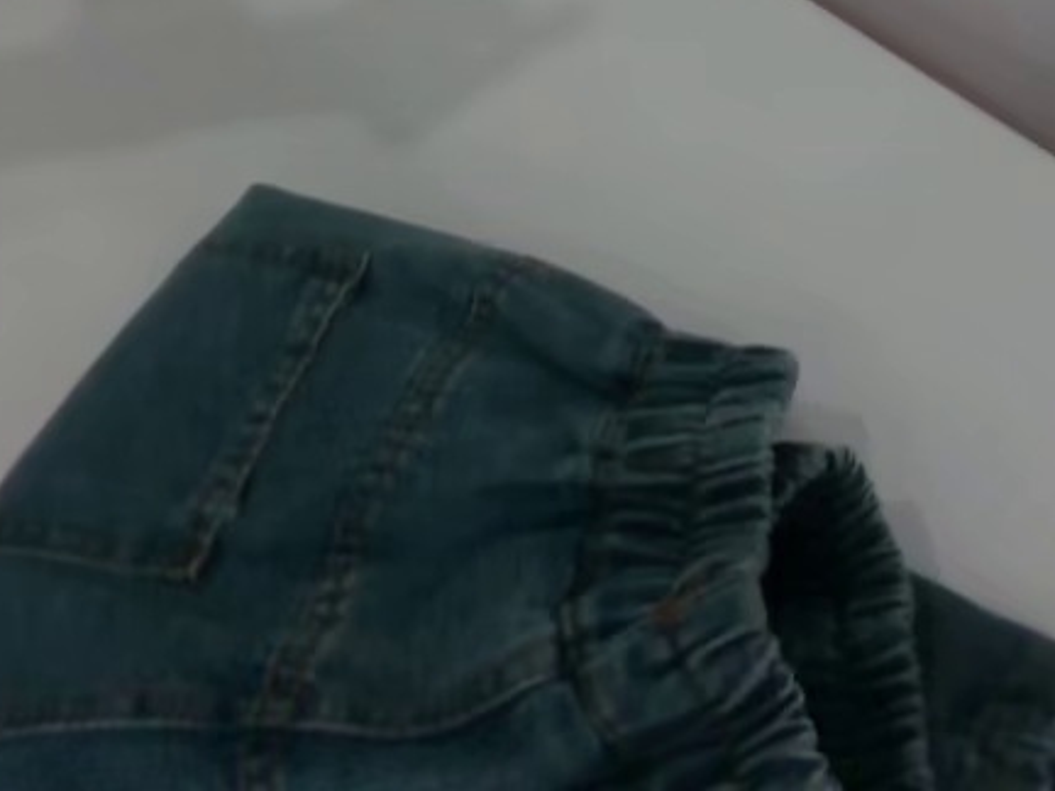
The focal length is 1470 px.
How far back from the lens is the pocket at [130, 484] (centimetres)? 39.1 centimetres.
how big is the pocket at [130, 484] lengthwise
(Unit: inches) 4.1 inches.
